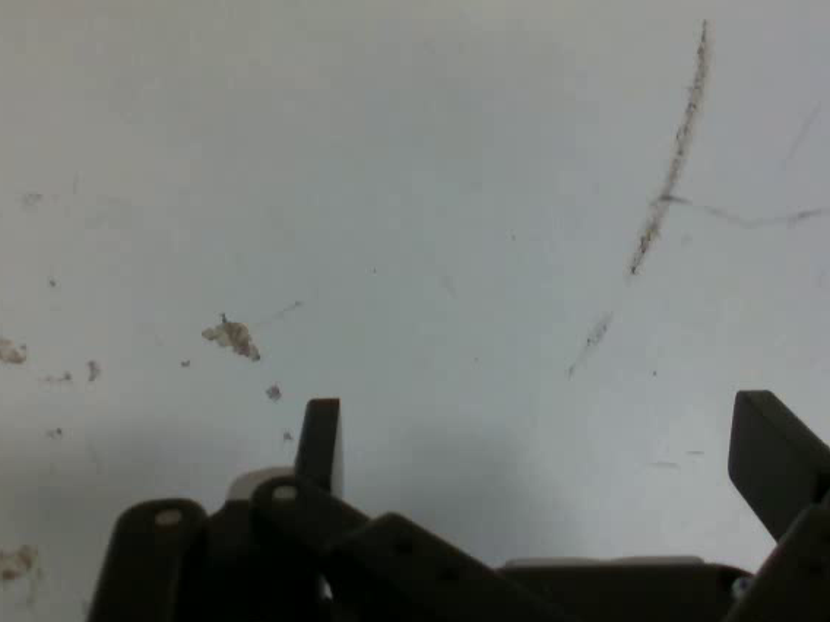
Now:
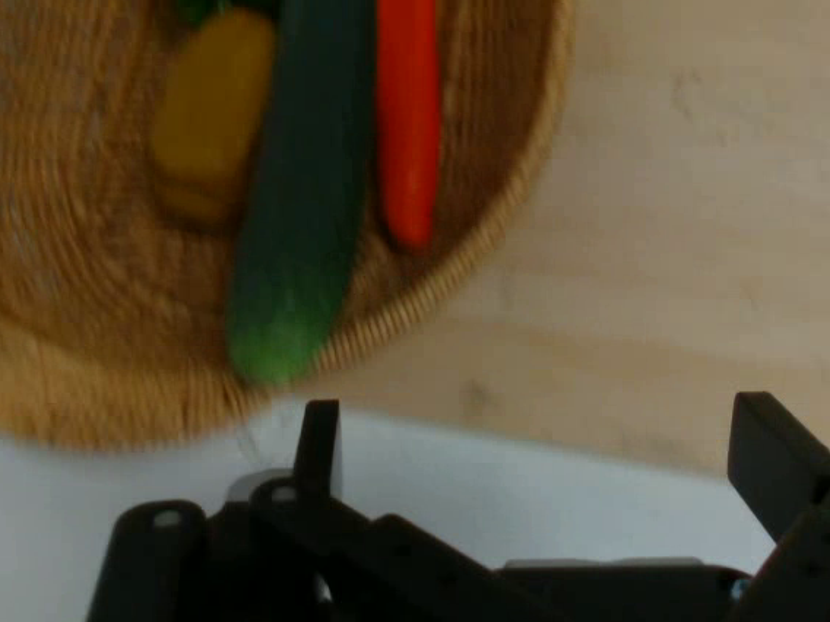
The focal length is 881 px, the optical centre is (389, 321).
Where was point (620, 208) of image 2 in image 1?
out of view
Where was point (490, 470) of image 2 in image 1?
out of view
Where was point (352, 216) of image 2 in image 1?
out of view
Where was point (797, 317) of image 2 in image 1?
out of view
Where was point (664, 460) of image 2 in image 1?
out of view
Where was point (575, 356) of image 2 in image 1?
out of view
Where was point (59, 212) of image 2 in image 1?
out of view
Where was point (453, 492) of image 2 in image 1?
out of view
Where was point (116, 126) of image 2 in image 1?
out of view
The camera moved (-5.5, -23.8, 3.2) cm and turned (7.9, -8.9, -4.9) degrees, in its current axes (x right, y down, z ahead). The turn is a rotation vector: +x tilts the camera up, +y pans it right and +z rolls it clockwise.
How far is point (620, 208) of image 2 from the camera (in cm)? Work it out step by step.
Match in image 1: out of view, so can't triangulate
Depth by eye ≈ 36.6 cm
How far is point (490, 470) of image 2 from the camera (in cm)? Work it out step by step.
Match in image 1: out of view, so can't triangulate
Depth by eye ≈ 33.3 cm
